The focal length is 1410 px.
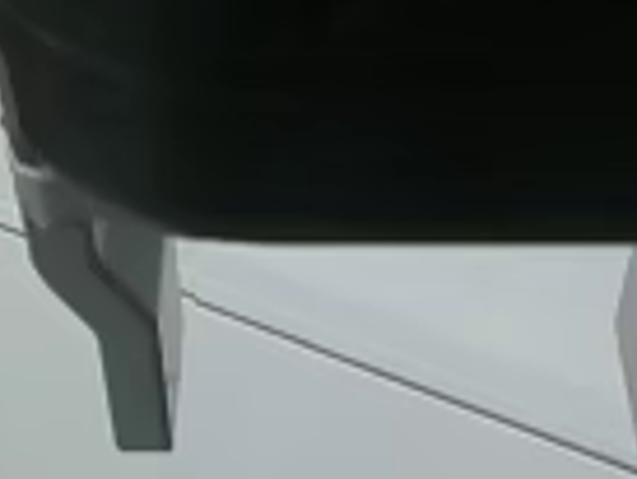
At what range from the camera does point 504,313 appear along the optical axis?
127.0cm

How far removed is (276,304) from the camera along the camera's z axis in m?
1.275

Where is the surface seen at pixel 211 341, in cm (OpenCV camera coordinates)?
(-9.4, 9.0, 124.1)

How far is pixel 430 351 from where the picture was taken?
1.249m

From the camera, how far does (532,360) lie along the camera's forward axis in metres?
1.265

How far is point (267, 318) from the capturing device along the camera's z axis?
1.236 metres

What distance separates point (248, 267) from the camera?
132.8cm

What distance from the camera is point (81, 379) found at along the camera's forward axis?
50.51 inches

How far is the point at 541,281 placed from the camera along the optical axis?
1.263 meters

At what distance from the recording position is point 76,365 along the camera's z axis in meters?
1.286
